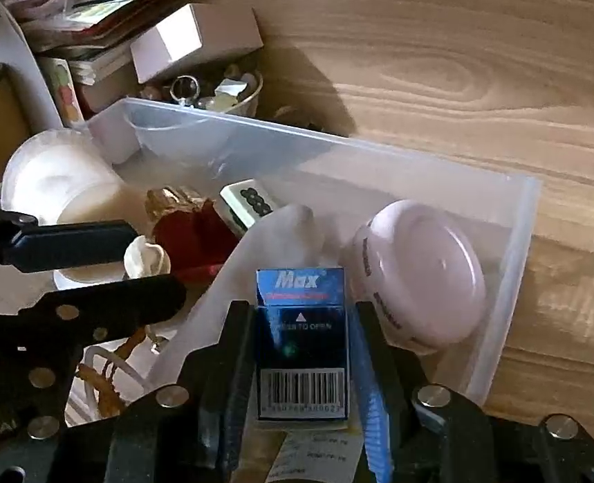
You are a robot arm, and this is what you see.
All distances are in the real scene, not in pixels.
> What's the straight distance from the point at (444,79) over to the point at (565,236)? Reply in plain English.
Just about 13.5 cm.
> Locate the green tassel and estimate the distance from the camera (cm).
I don't see any green tassel in this image.
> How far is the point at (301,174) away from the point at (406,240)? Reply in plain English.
Around 7.9 cm.
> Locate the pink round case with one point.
(419,273)
